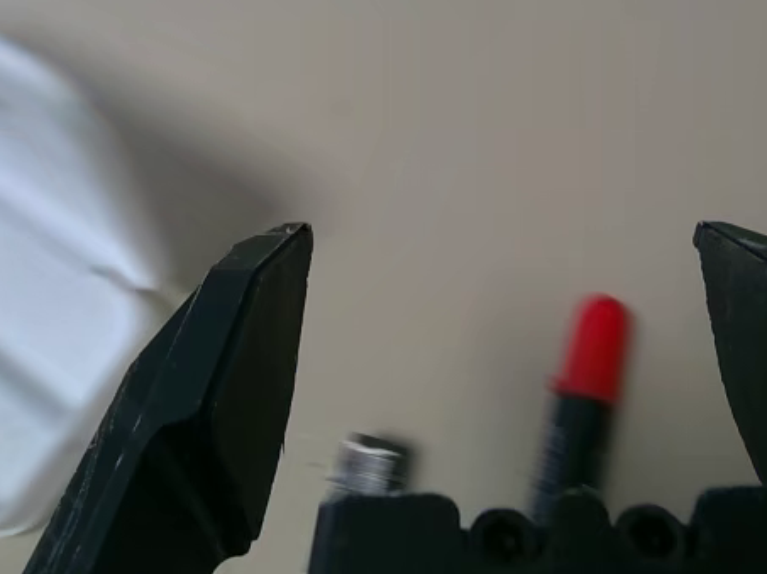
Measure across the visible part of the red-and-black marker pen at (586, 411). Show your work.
True span ≈ 1.8 cm
Endpoints: (554, 405), (612, 417)
Apparent span = √((612 − 554)² + (417 − 405)²) = 59 px
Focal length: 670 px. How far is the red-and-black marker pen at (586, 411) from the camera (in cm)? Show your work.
Distance = focal length × true span / apparent span = 670 × 1.8 / 59 = 20.4 cm
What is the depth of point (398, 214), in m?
0.24
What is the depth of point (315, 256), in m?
0.24
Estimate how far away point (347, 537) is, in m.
0.06
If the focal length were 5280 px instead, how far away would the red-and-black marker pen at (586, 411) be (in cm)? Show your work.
Distance = focal length × true span / apparent span = 5280 × 1.8 / 59 = 161.1 cm
